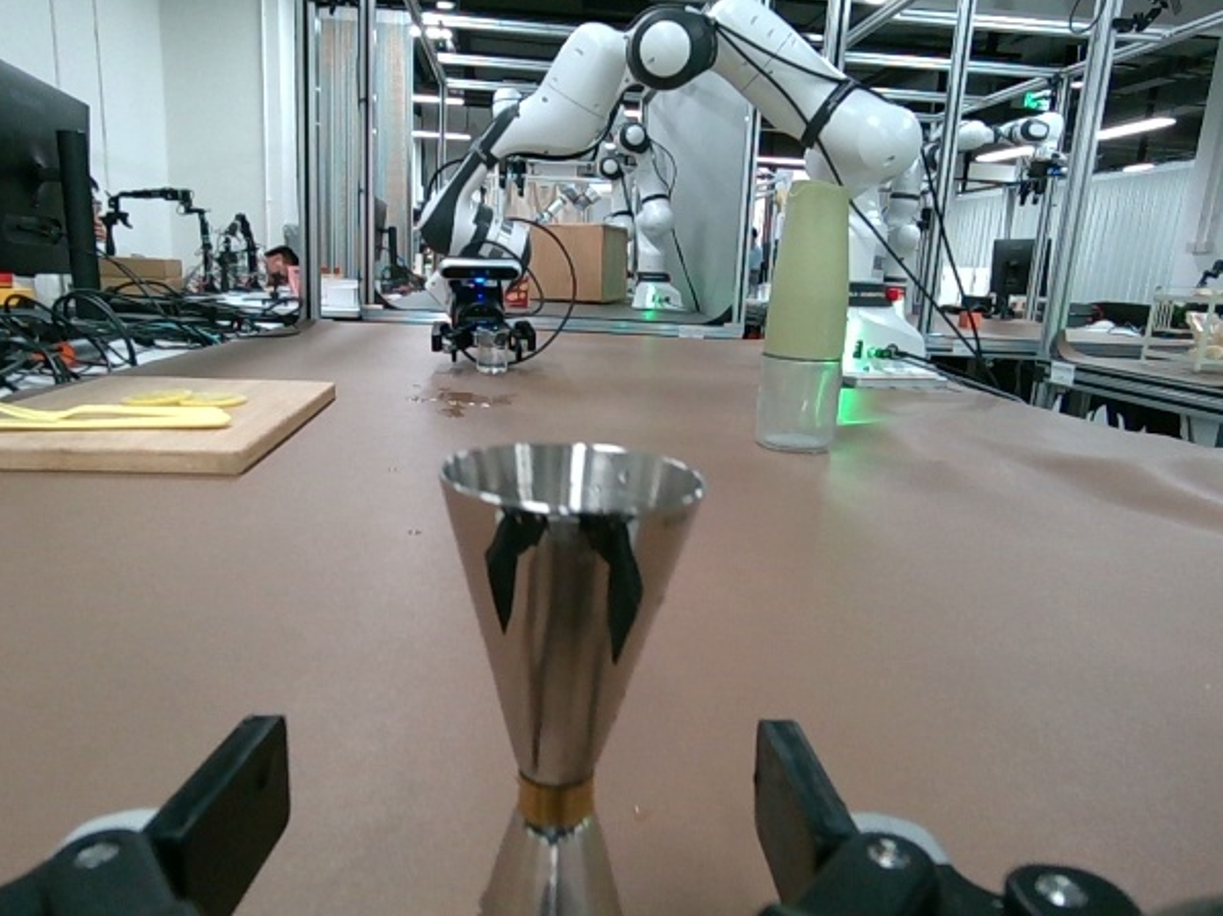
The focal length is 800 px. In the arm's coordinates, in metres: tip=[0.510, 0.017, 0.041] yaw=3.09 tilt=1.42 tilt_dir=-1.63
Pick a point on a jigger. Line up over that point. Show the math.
Jigger: pixel (569, 612)
Where the gripper would land: (524, 813)
Error right in the image ≈ 0.008 m
Error up in the image ≈ -0.025 m, after correcting for the viewing angle (in raw pixels, the point is above the landing spot)
Image right, in the arm's axes = (cos(yaw), sin(yaw)) = (cos(3.09), sin(3.09)) = (-0.999, 0.052)
Image up, in the arm's axes = (-sin(yaw), cos(yaw)) = (-0.052, -0.999)
Move = error right × image right + error up × image up = 0.008 × (-0.999, 0.052) + (-0.025) × (-0.052, -0.999) = (-0.007, 0.025) m
Target = tip + move = (0.510, 0.017) + (-0.007, 0.025) = (0.503, 0.042) m
Distance to move = √((-0.007)² + 0.025²) = 0.026 m
Lined up before moving (within 0.02 m)? 0.026 ≥ 0.02, so no
